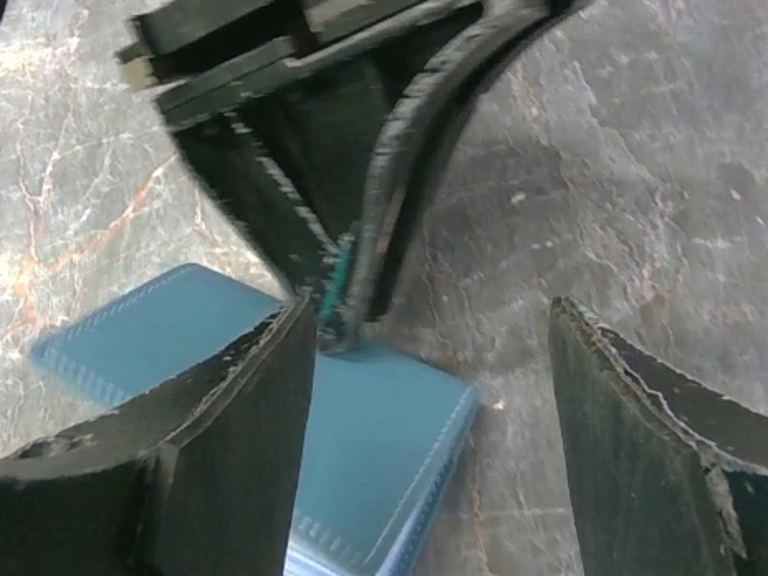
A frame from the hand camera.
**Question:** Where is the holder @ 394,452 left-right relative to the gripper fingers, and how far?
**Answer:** I'd say 10mm to the left.

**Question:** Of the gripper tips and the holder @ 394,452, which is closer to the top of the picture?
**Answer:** The gripper tips are nearer the top of the picture than the holder @ 394,452.

